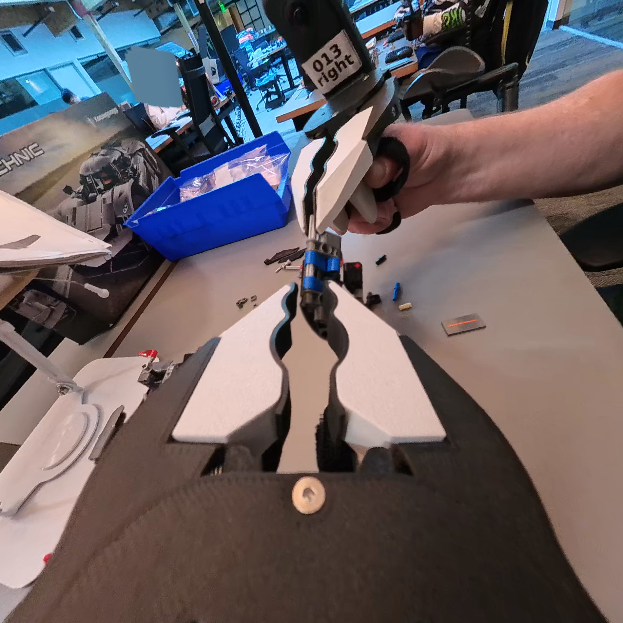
The scene depth at the surface at (40, 24) is 4678 millimeters.
The scene depth at the surface at (387, 62) is 1408 millimeters.
The actual distance between the surface at (18, 37) and the surface at (372, 504) is close to 8162 millimeters.
In this photo, of the surface at (425, 161) and the surface at (372, 504), the one closer to the camera is the surface at (372, 504).
